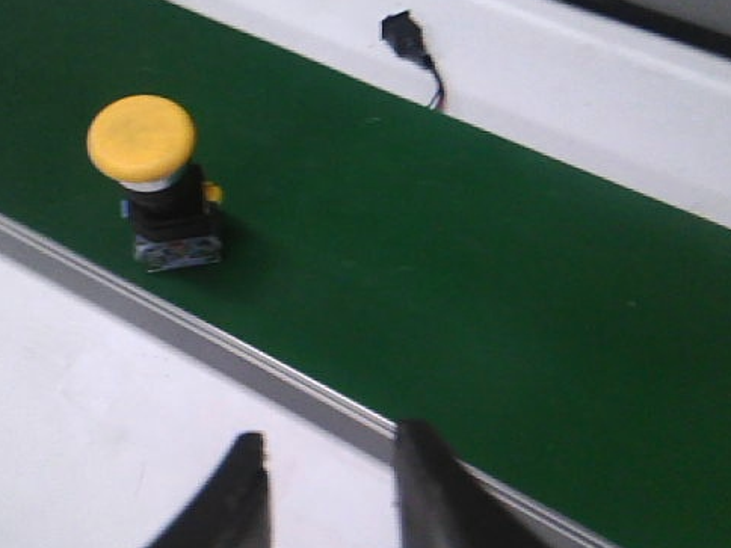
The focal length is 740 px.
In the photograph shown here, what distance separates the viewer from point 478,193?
0.336m

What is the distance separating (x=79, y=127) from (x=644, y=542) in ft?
0.980

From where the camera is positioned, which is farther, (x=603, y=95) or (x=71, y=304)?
(x=603, y=95)

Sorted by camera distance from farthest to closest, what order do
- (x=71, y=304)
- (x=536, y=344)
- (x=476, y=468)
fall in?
(x=71, y=304) > (x=536, y=344) > (x=476, y=468)

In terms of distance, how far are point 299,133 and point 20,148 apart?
0.132 m

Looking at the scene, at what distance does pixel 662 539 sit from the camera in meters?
0.272

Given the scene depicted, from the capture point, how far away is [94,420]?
0.357 metres

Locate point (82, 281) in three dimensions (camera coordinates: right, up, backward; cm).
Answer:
(-13.6, -0.4, -35.1)

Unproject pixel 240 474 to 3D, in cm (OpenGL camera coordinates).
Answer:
(-1.6, -2.6, -9.4)

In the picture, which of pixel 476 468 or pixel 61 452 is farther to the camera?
pixel 61 452

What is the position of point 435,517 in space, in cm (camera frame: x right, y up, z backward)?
(0.8, -2.9, -8.8)

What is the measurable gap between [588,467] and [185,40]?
0.275m

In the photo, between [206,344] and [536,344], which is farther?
[206,344]

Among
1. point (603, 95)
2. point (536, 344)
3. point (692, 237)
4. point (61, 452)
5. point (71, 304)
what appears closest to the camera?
point (536, 344)

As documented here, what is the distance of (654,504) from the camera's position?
0.277 m

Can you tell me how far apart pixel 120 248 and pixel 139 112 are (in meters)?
0.088

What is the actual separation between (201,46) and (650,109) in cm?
25.8

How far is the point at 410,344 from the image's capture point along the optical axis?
0.997 ft

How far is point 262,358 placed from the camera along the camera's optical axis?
30.7cm

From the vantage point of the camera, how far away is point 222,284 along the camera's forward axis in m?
0.314

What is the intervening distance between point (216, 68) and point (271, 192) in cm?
7.9

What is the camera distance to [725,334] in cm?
30.8

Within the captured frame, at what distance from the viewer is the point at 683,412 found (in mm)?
293
